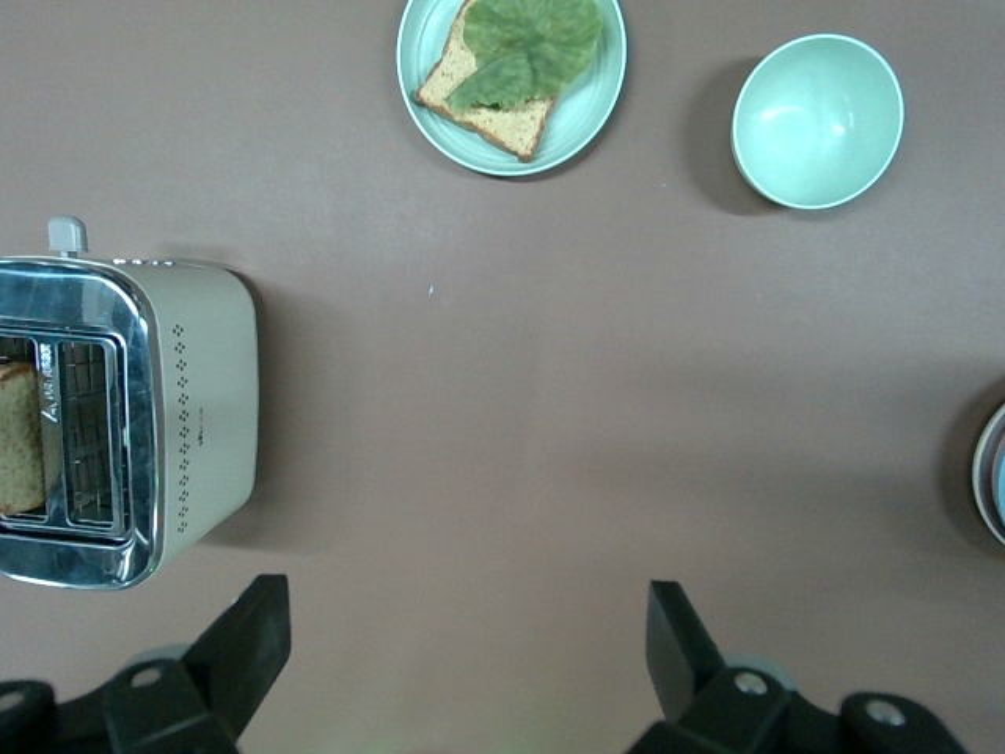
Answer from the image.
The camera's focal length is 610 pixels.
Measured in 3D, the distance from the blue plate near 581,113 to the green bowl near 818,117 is 20.5 centimeters.
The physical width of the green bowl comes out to 13.2 centimeters.
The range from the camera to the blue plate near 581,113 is 54.0 centimeters.
